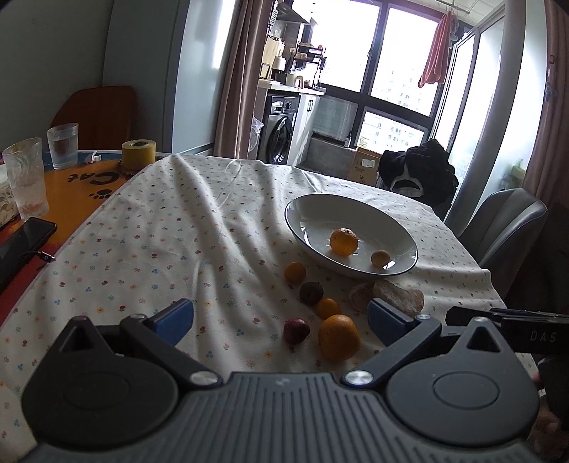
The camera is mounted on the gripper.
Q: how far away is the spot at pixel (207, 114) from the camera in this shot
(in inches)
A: 43
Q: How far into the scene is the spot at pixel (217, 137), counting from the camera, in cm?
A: 124
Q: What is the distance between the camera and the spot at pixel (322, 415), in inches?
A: 2
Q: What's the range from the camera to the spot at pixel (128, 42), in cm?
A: 78
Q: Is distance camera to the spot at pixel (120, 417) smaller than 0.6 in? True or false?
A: false
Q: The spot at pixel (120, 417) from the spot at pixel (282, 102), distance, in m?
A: 1.99
